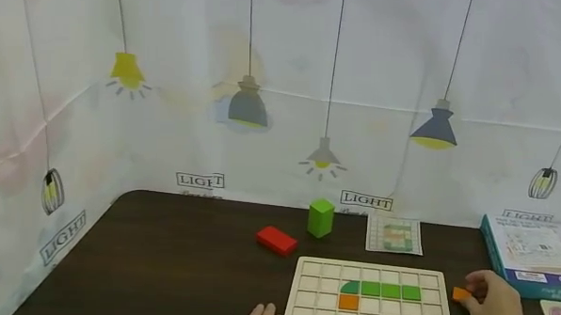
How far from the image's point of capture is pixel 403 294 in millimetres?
672

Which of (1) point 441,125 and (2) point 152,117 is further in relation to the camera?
(2) point 152,117

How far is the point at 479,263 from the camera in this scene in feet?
2.38

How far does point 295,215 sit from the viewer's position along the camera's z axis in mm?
883

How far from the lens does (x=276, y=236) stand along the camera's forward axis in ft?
2.55

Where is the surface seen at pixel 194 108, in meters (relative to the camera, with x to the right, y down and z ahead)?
(-0.135, -0.090, 0.795)

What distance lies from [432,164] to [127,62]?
50.7cm

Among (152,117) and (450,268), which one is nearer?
(450,268)

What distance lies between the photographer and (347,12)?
624 mm

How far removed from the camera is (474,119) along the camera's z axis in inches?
26.12

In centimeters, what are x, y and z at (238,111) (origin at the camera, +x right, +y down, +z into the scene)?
(-6.6, -8.3, 77.5)

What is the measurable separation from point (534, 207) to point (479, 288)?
8.70 inches

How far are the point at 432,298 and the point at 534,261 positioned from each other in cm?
18.2

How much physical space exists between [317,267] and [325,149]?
0.20m

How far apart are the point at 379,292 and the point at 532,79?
1.340 ft

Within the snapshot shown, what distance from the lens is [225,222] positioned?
33.54 inches

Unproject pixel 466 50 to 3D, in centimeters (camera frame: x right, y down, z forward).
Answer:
(25.7, -16.5, 60.4)

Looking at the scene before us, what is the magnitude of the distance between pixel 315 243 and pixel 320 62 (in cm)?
33.2

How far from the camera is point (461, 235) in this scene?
802 millimetres

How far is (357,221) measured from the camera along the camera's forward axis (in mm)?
837
